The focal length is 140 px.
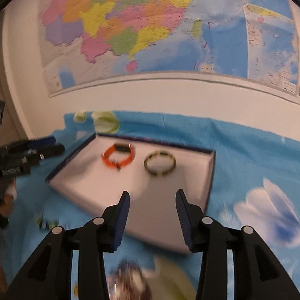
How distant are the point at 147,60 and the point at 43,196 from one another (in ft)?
1.292

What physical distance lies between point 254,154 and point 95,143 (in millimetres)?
403

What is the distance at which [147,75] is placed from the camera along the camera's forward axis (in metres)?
0.318

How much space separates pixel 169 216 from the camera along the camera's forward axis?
0.185m

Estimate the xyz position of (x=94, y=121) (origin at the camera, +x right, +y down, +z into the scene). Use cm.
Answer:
(-19.2, -10.1, 46.2)

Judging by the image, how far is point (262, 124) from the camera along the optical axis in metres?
0.252

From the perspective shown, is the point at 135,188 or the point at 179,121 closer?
the point at 135,188

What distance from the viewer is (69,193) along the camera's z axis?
0.237 m

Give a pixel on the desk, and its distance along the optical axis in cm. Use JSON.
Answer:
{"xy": [254, 157], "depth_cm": 26.5}

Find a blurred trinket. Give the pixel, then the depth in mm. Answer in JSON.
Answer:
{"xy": [127, 277], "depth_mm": 119}

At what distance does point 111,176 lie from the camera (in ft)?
0.857

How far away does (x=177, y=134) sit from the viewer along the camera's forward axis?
34.4 centimetres

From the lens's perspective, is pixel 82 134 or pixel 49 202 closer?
pixel 49 202

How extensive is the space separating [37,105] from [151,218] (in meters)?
0.950

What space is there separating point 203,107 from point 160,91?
4.48 inches

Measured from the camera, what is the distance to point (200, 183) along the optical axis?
0.731 ft

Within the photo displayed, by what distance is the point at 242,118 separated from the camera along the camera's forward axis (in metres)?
0.274

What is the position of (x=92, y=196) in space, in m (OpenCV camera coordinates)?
(-0.104, 0.082, 0.229)

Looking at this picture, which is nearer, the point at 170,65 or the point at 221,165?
the point at 221,165
